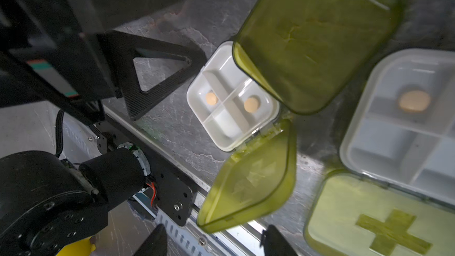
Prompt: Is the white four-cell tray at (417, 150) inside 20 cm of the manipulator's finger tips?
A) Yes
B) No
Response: A

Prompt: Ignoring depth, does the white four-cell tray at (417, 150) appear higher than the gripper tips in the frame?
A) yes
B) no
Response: A

